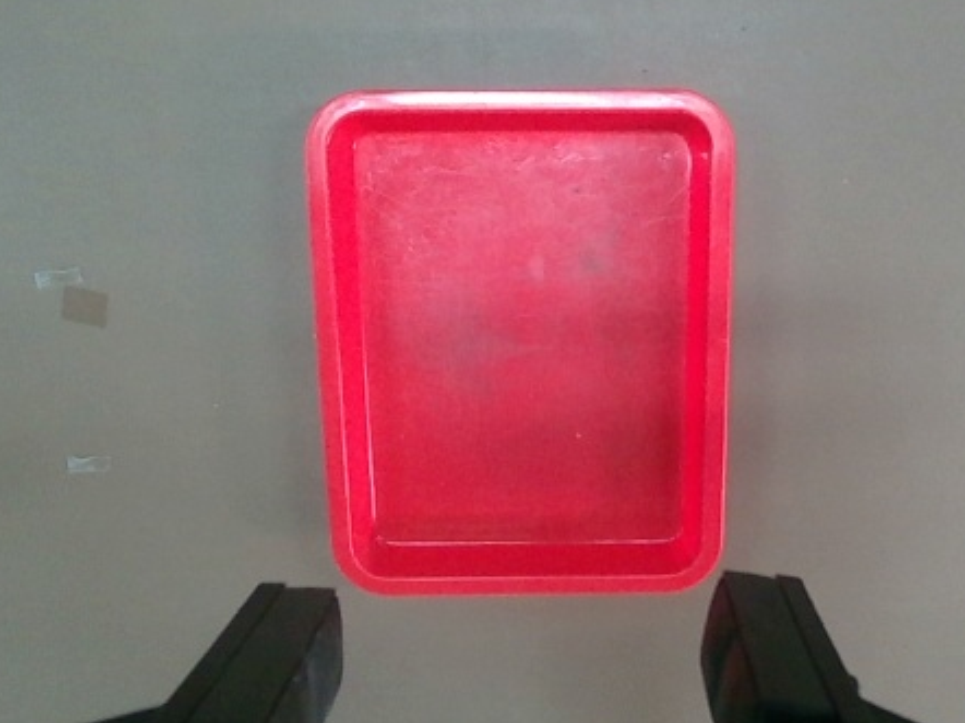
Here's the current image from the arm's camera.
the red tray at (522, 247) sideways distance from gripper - Left 26 mm
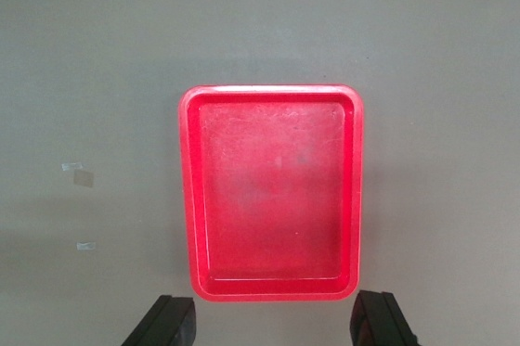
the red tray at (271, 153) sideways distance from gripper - Left 28 mm
